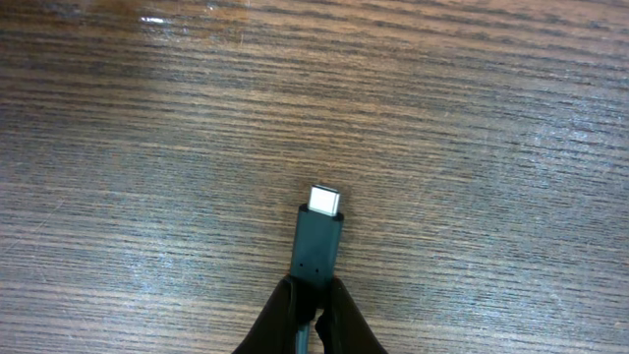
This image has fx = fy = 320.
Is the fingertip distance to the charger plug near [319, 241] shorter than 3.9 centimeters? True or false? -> True
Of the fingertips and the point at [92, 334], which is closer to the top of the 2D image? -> The fingertips
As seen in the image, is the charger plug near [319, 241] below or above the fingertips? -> Above
